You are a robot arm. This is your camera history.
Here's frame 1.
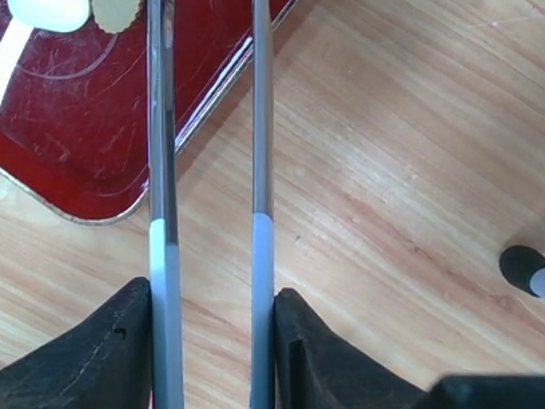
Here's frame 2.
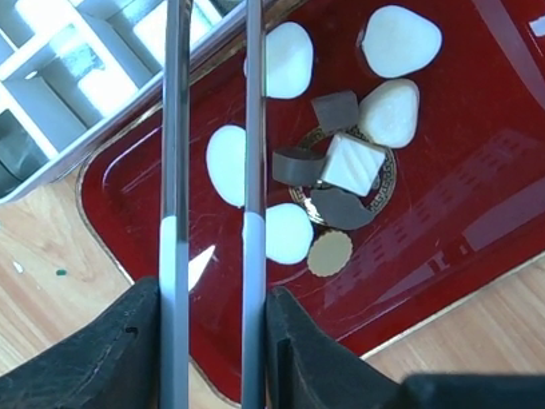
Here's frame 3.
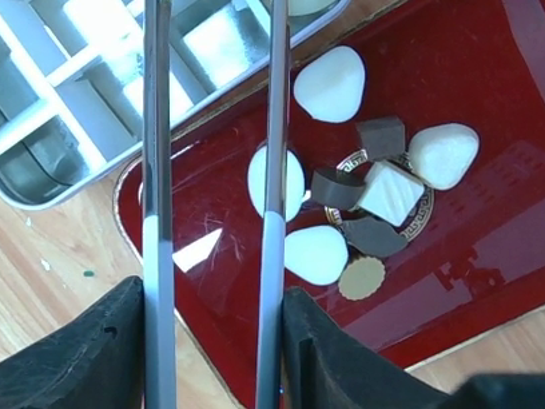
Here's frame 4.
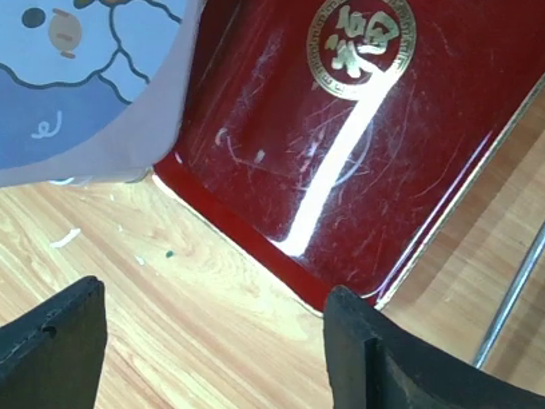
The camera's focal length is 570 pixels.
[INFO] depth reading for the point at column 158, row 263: 36 cm.
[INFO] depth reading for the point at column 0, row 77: 22 cm.
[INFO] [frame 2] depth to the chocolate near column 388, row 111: 28 cm.
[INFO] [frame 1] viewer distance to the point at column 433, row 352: 31 cm.
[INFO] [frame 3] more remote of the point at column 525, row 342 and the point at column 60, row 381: The point at column 525, row 342.
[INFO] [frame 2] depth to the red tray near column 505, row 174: 30 cm.
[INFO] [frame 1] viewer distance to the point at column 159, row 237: 13 cm.
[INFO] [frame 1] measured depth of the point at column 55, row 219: 29 cm.
